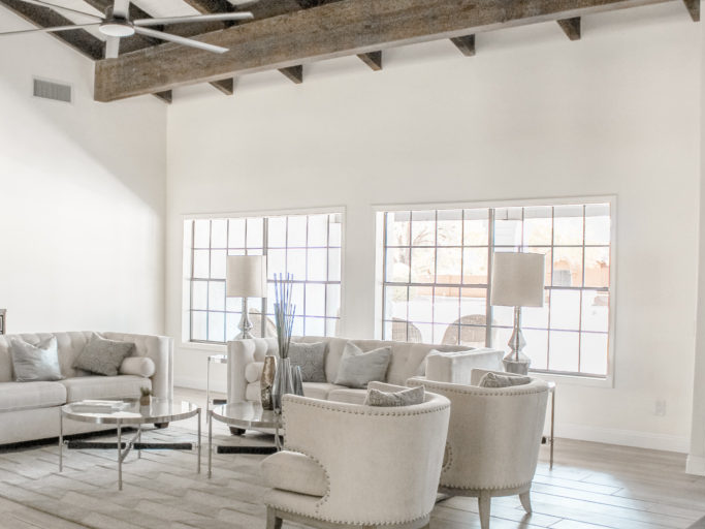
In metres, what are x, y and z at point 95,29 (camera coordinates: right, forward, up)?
(-2.74, 8.81, 2.50)

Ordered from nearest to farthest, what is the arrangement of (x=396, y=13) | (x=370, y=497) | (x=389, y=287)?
(x=370, y=497) < (x=396, y=13) < (x=389, y=287)

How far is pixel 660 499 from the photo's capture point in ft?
17.8

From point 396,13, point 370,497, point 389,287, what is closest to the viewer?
point 370,497

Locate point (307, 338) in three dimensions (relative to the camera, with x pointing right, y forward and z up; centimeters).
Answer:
(-43, 777, -69)

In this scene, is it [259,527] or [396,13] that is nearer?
[259,527]

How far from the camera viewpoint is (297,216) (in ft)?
30.6

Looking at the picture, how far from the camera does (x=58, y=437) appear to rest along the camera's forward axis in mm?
6629

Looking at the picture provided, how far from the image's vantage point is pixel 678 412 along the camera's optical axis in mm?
6918

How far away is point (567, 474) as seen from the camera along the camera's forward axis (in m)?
6.04

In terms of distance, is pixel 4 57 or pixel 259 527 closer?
pixel 259 527

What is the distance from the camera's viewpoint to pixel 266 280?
8.68m

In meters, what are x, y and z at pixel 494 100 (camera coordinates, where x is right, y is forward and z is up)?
(1.31, 7.85, 1.50)

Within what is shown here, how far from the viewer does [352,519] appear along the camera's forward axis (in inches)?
154

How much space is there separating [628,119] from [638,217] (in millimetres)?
826

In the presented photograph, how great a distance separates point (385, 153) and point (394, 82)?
71cm

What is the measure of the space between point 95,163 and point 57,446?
4244mm

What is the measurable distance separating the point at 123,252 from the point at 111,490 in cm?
522

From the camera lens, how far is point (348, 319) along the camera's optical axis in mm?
8746

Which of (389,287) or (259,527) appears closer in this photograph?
(259,527)

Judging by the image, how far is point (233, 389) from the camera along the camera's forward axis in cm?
725

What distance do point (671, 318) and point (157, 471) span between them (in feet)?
14.0

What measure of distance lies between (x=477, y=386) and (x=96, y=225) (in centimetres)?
628
